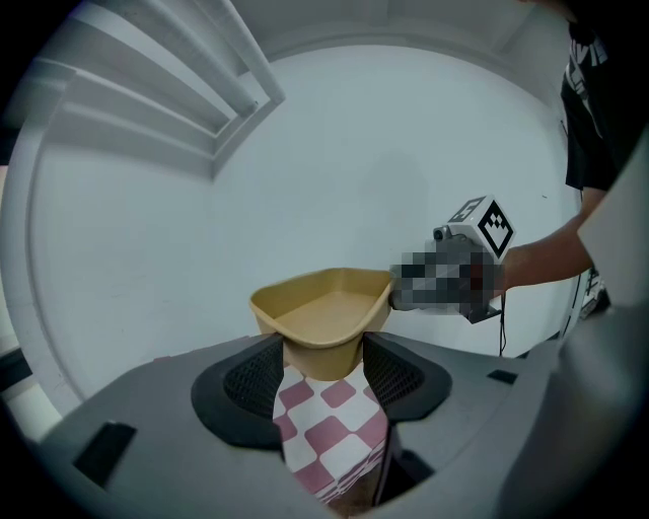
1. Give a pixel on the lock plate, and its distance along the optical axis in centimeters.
not found
2. From the camera, how far is the container in centimeters?
14.7 cm
